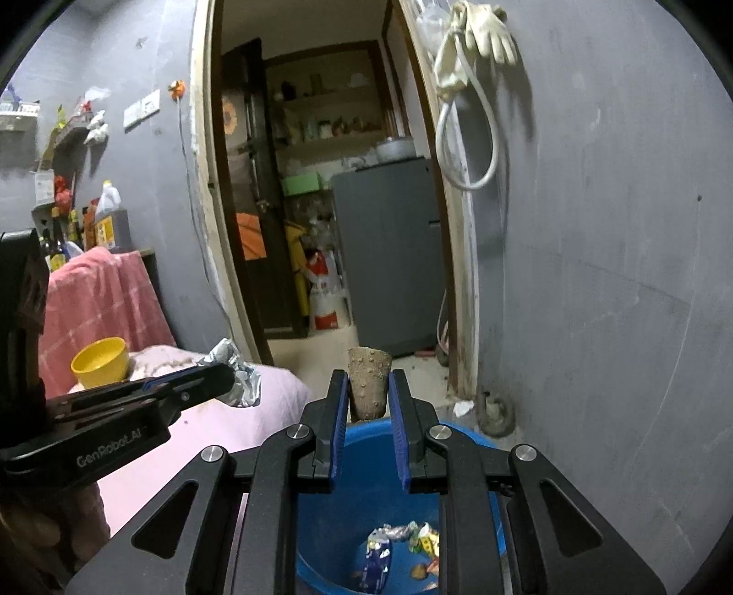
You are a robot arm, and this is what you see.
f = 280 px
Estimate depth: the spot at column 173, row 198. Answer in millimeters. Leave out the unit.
652
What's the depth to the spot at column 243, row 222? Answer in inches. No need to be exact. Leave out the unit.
56
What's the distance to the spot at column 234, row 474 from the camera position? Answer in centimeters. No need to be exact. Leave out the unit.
6
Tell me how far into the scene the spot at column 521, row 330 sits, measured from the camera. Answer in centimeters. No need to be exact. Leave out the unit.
70
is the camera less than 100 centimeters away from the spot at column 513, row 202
Yes
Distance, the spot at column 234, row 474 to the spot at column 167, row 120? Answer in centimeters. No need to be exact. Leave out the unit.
98
